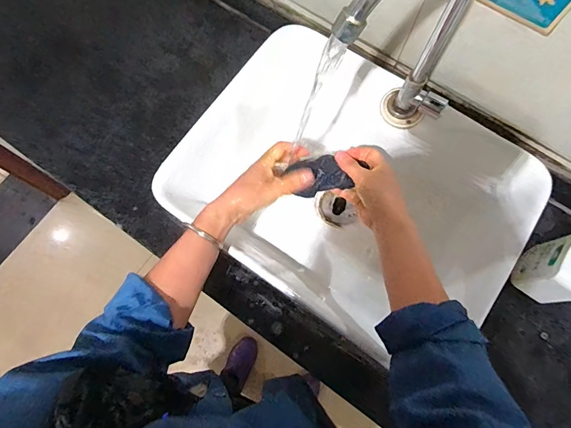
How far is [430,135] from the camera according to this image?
24.48 inches

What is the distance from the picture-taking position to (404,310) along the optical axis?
16.25 inches

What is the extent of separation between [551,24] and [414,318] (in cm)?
39.0

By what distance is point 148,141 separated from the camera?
0.705 metres

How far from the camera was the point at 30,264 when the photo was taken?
1522 mm

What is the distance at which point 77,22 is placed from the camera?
2.640ft

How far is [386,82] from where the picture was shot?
0.592 metres

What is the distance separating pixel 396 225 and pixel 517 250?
0.204 metres

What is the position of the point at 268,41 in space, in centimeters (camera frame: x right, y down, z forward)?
(-2.7, -27.7, 61.5)

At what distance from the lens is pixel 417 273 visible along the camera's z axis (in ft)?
1.440

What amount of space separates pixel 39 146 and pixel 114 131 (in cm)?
14.4

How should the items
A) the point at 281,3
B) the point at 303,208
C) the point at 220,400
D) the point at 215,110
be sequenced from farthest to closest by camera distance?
the point at 281,3 → the point at 303,208 → the point at 215,110 → the point at 220,400

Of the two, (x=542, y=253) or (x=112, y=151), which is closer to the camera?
(x=542, y=253)

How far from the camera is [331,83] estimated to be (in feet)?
2.047

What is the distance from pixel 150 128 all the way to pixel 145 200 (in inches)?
5.58

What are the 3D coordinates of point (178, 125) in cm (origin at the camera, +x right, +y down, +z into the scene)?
(-20.2, -16.6, 71.3)

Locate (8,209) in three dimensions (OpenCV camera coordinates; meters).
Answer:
(-1.147, -0.020, 1.547)

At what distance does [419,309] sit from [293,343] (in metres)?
0.269

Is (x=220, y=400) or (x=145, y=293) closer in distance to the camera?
(x=145, y=293)

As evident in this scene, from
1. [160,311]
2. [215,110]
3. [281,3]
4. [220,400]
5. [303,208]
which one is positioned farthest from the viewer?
[281,3]

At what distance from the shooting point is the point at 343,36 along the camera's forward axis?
0.319m

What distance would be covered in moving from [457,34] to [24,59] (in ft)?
2.605

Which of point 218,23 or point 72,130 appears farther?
point 218,23
